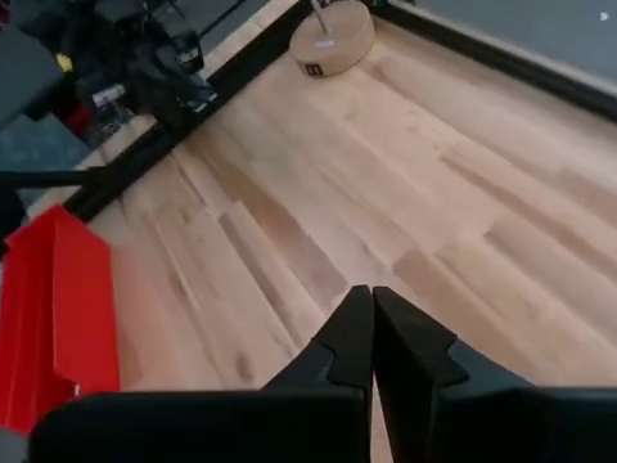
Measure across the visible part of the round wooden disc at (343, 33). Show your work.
Real span ≈ 13.3 cm
Endpoints: (295, 58), (372, 20)
Span in pixels = √((372 - 295)² + (58 - 20)²) = 86 px
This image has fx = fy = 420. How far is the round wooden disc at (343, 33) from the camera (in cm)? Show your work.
Distance = focal length × real span / span in pixels = 420 × 13.3 / 86 = 65.0 cm
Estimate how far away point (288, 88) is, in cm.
69.2
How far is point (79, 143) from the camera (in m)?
2.215
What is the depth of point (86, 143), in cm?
221.1
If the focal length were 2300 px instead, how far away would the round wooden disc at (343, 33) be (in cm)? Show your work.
Distance = focal length × real span / span in pixels = 2300 × 13.3 / 86 = 355.7 cm
